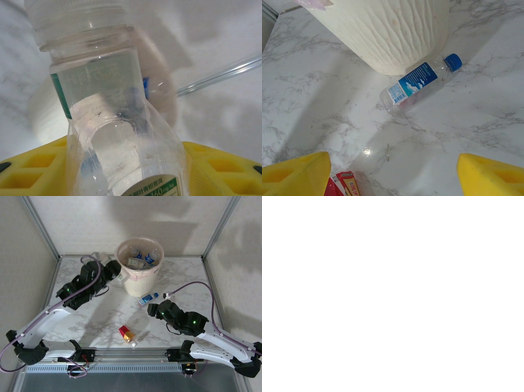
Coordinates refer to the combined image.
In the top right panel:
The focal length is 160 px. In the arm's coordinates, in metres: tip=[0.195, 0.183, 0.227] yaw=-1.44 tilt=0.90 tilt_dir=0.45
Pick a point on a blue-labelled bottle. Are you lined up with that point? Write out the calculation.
Blue-labelled bottle: at (419, 83)
Where the gripper would land if lowered straight down: (440, 166)
Gap right in the image ~ -0.014 m
Gap up in the image ~ 0.134 m
Image right, in the arm's axes = (cos(yaw), sin(yaw)) = (cos(-1.44), sin(-1.44)) = (0.130, -0.991)
Image up, in the arm's axes = (-sin(yaw), cos(yaw)) = (0.991, 0.130)
Move = gap right * image right + gap up * image up = -0.014 * (0.130, -0.991) + 0.134 * (0.991, 0.130) = (0.131, 0.031) m
Target = tip + move = (0.195, 0.183) + (0.131, 0.031) = (0.326, 0.214) m
Length of the move = sqrt(0.131**2 + 0.031**2) = 0.135 m
Lined up (within 0.02 m)? 0.135 >= 0.02, so no
